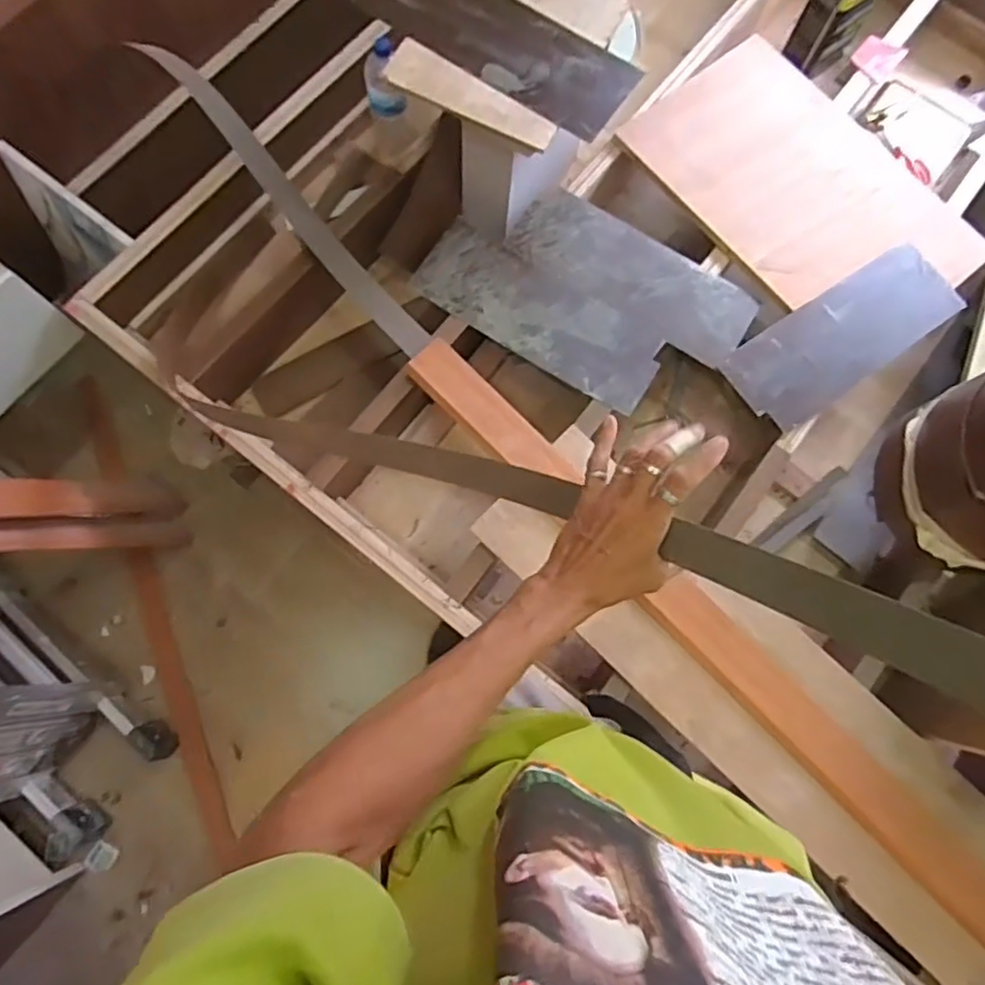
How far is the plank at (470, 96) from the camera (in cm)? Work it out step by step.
Endpoints: (391, 56), (546, 147)
True size ~ 27.9 cm
Size in the image = sqrt((546 - 391)**2 + (147 - 56)**2) = 180 px
Focal length ~ 630 px
Distance = focal length * true size / size in the image = 630 * 27.9 / 180 = 97.7 cm
